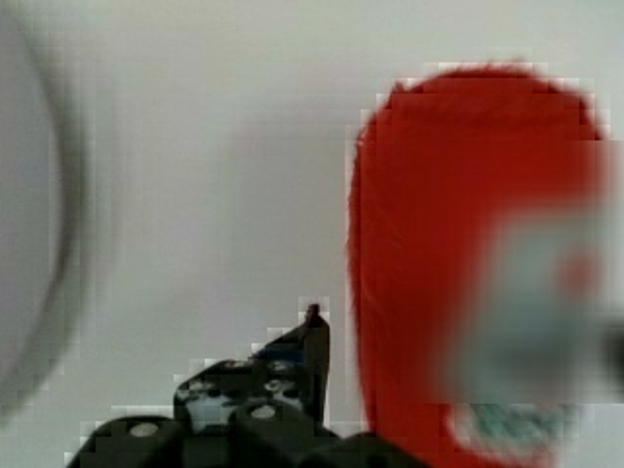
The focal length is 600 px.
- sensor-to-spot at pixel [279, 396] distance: 4 inches
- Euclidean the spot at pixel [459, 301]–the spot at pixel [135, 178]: 4 inches
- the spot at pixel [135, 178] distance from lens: 8 inches
